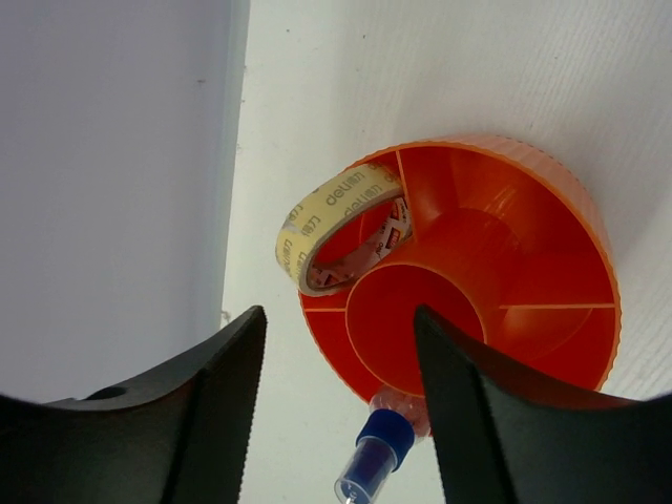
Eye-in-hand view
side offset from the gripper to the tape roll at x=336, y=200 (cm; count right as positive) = -0.2
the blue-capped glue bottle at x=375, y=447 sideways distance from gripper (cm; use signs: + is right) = 1.5
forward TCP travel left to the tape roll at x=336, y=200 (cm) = 4.2
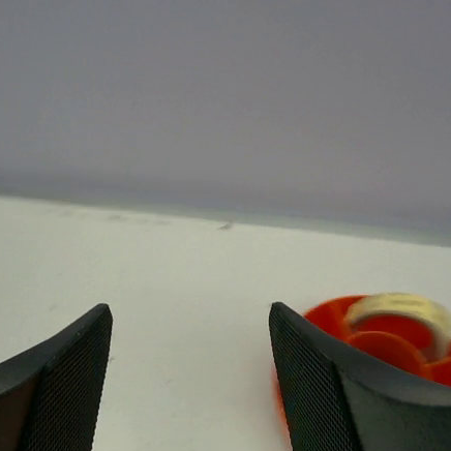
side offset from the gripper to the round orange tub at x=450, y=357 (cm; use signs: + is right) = 19.4
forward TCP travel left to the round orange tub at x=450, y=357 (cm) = 5.3
